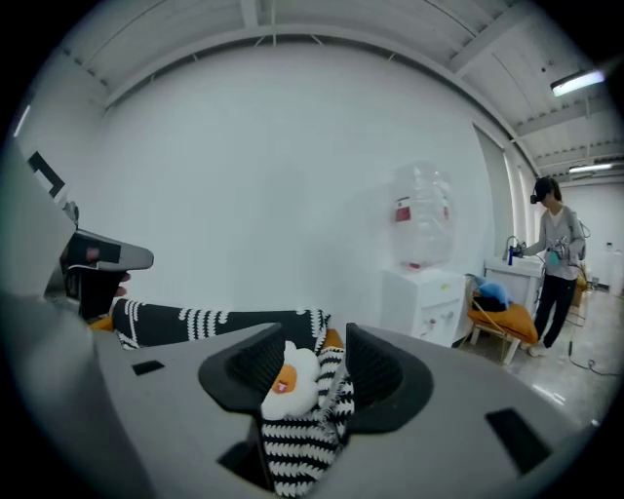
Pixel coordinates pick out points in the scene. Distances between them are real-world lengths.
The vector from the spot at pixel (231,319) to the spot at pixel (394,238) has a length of 91 cm.
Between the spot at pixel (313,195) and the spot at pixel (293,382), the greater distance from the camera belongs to the spot at pixel (313,195).
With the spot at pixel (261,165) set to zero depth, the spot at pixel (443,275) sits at -14 cm.
